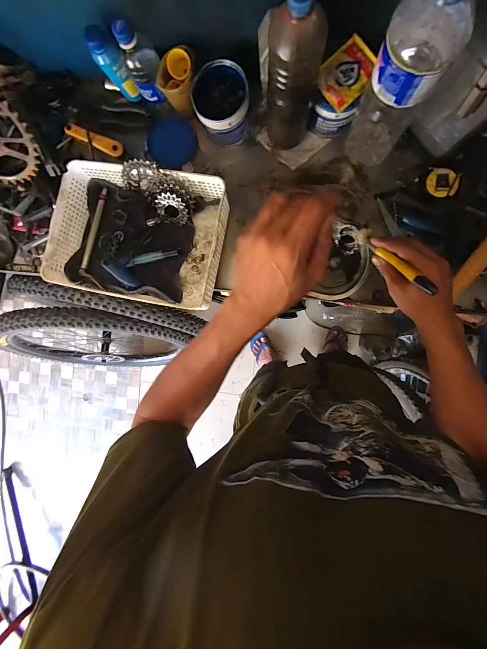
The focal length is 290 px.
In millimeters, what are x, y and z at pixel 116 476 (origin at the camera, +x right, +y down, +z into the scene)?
(-132, 158, 300)

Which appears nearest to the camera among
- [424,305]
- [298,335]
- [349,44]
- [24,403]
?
[424,305]

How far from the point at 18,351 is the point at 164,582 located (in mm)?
1226

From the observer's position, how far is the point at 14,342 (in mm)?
1070

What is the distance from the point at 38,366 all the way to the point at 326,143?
5.878ft

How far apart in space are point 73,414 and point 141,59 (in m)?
1.636

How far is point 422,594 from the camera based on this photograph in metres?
0.191

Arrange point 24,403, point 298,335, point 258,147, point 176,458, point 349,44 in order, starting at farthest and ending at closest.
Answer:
point 24,403 → point 298,335 → point 258,147 → point 349,44 → point 176,458

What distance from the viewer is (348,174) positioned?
22.77 inches

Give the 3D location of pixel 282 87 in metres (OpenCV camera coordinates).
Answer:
(0.058, -0.349, 0.426)

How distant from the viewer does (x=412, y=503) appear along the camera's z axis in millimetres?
221

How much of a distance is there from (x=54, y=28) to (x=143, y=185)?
0.983 feet

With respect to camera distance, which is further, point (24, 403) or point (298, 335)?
point (24, 403)

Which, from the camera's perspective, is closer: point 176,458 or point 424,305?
point 176,458

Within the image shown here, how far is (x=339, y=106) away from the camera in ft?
1.581

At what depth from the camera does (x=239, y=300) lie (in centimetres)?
31.9

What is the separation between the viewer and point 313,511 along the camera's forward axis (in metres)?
0.232

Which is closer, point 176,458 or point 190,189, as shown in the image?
point 176,458

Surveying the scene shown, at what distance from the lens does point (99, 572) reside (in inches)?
7.87

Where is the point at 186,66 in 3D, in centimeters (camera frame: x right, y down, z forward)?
(-10.1, -45.6, 51.0)

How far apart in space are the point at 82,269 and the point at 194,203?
0.910 feet

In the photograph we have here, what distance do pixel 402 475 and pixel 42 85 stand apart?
0.894m

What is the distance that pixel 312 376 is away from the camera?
526mm
